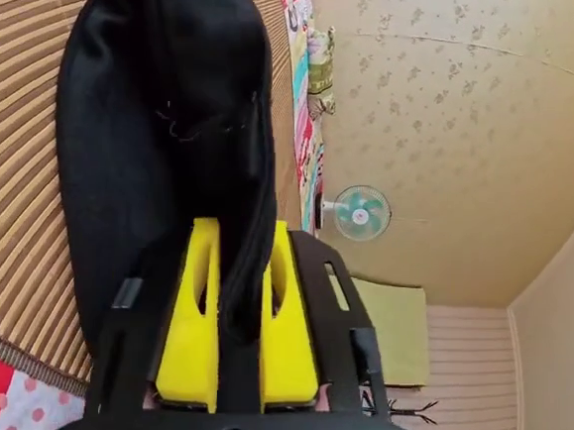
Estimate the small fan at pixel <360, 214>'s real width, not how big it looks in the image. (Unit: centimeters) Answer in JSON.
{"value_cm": 40.8}
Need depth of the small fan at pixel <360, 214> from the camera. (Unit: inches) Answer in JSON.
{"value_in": 74.1}
